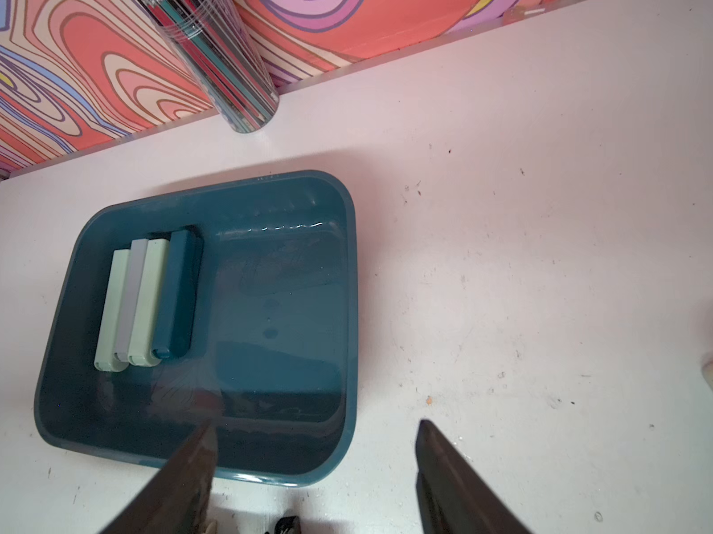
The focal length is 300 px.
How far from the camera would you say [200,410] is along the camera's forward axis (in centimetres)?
31.0

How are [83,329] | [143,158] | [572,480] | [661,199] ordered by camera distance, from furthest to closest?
[143,158]
[83,329]
[661,199]
[572,480]

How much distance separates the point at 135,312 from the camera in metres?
0.330

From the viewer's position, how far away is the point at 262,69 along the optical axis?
37.6 centimetres

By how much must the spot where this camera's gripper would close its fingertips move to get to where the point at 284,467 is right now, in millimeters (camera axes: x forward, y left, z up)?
(135, 46, -96)

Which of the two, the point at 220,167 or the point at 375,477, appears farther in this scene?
the point at 220,167

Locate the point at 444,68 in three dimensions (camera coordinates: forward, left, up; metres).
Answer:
(0.380, -0.103, 0.225)

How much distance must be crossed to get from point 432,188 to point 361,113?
137mm

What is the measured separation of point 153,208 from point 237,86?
0.173 m

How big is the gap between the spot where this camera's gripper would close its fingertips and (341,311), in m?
0.220

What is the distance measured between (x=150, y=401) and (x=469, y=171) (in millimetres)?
432

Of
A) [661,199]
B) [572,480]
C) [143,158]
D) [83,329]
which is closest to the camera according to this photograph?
[572,480]

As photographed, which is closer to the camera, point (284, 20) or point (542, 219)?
point (542, 219)

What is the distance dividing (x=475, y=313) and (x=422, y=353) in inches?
2.36

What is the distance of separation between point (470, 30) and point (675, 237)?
11.94 inches

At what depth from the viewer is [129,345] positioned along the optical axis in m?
0.317

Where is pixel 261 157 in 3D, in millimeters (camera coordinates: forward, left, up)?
(398, 133, 141)

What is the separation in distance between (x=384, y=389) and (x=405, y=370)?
2.6cm

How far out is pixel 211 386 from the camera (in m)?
0.316

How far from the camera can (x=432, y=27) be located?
398 millimetres

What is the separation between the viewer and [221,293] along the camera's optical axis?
1.142 ft

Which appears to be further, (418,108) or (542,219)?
(418,108)

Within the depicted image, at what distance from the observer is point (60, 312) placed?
1.028 feet

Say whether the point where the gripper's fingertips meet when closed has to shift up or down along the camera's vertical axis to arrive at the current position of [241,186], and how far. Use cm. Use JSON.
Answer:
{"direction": "up", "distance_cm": 12.9}

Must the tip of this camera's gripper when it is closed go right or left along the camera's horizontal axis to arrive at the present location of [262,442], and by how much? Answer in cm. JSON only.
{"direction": "left", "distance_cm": 8.2}

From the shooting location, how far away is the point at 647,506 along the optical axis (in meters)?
0.235

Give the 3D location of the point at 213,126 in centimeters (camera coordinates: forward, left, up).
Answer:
(43.6, 22.1, 20.2)
